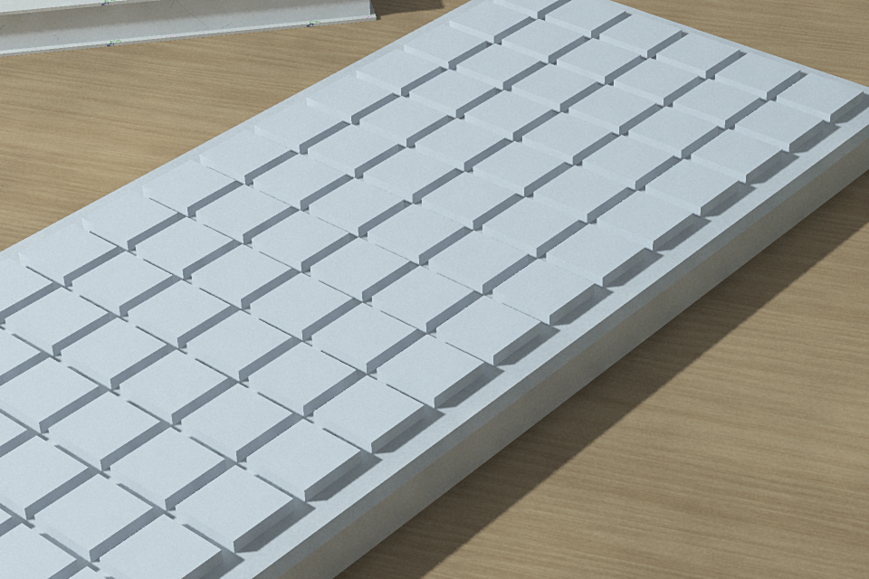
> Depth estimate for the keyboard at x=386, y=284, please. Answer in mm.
437
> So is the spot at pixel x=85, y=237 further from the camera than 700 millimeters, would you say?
no
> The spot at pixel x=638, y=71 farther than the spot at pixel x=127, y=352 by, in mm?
99
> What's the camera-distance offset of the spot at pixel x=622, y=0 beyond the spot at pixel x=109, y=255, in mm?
139
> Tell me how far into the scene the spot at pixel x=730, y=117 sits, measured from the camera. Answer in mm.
492
